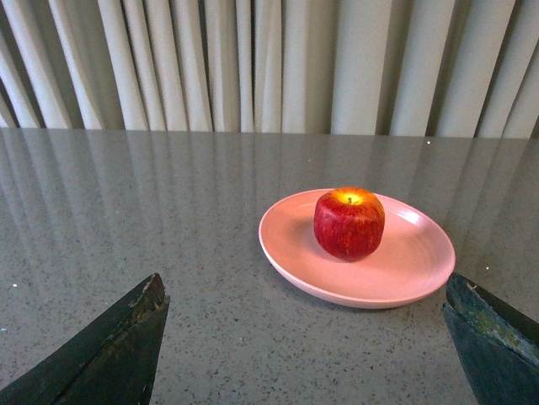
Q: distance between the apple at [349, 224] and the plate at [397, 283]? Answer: 0.074 m.
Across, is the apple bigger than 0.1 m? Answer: No.
